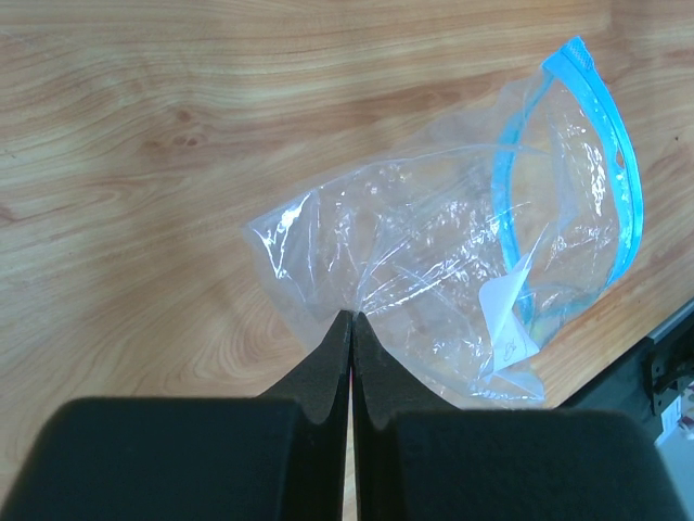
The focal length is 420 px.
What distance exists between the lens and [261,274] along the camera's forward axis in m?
0.21

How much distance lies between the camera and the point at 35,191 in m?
0.16

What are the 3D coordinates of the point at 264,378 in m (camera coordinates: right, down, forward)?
(-0.046, 0.059, 0.218)

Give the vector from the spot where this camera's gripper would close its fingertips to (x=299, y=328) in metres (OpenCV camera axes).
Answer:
(-0.026, 0.012, 0.063)

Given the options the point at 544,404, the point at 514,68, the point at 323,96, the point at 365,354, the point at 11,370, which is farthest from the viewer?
the point at 544,404

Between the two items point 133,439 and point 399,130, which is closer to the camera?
point 133,439

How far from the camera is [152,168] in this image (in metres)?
0.18

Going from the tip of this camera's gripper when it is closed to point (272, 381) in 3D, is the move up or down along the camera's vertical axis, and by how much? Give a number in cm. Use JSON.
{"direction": "down", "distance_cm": 4.1}

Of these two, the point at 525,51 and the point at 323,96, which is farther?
the point at 525,51

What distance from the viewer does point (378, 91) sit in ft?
0.76

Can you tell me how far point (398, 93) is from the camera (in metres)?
0.24

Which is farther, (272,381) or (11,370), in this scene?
(272,381)

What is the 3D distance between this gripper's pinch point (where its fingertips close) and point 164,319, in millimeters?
94

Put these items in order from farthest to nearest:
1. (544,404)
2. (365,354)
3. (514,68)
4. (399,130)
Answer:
1. (544,404)
2. (514,68)
3. (399,130)
4. (365,354)

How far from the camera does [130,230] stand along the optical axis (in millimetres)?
179

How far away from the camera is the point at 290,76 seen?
8.11 inches

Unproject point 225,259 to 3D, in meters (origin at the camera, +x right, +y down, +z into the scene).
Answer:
(-0.061, -0.002, 0.200)

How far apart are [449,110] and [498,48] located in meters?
0.06

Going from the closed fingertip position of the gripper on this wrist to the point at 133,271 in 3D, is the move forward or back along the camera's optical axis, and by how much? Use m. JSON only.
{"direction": "forward", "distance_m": 0.032}

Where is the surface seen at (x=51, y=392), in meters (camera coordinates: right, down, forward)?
(-0.124, 0.053, 0.171)

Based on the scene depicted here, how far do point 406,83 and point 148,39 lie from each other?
0.13 metres

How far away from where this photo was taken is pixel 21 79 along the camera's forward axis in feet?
0.51

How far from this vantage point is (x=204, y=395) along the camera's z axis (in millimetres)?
203

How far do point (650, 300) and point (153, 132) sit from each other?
0.46m

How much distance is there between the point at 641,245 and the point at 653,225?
27mm

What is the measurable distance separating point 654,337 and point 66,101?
51.5 cm

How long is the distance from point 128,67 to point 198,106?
0.098 feet
